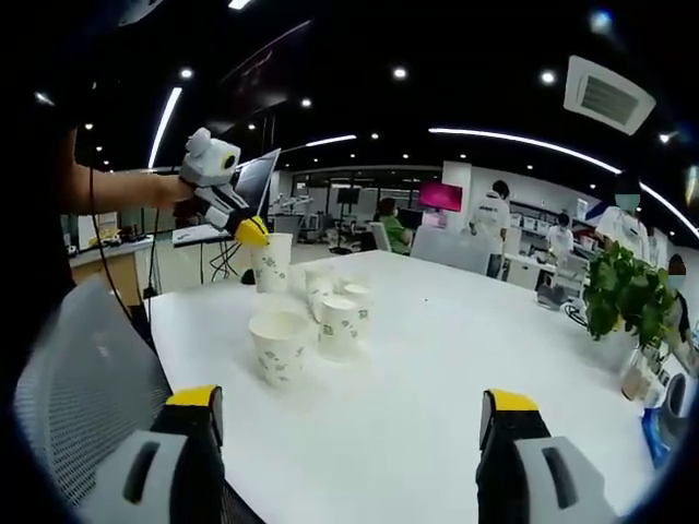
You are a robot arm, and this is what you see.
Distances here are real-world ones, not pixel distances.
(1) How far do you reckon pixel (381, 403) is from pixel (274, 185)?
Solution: 5684 mm.
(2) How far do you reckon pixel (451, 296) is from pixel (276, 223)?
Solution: 4738 mm.
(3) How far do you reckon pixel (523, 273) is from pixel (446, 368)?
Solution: 2639 mm.
